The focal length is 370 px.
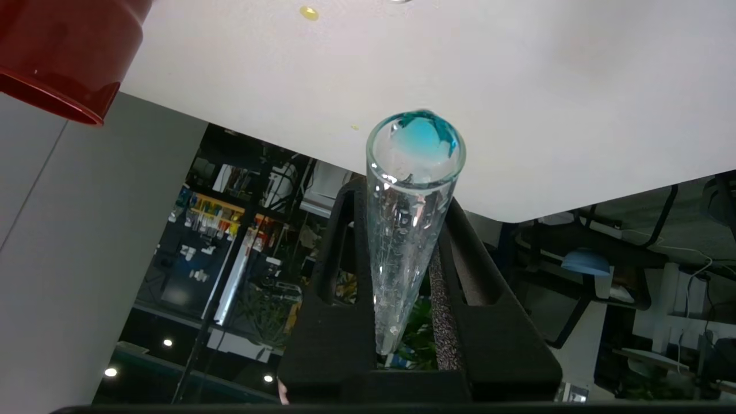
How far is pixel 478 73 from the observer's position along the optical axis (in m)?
0.206

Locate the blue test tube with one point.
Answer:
(410, 230)

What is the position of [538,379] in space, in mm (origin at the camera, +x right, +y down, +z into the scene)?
(31, 31, 65)

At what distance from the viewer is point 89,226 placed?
0.605 meters

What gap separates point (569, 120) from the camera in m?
0.220

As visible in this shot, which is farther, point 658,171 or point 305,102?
point 305,102

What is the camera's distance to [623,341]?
2.681 metres

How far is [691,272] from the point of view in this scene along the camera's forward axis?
2.603m

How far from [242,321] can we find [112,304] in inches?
106.79

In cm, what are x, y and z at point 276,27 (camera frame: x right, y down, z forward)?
(-5.5, -11.0, 23.0)

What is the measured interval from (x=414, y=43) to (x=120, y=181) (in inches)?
25.25

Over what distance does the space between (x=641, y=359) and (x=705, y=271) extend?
762 mm

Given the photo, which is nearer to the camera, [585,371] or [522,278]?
[522,278]

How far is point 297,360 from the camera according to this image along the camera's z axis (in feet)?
0.232

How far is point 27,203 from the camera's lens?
47.3 cm

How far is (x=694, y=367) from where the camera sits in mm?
2489

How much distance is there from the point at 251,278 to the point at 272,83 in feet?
8.009

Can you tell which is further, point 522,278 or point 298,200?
point 298,200
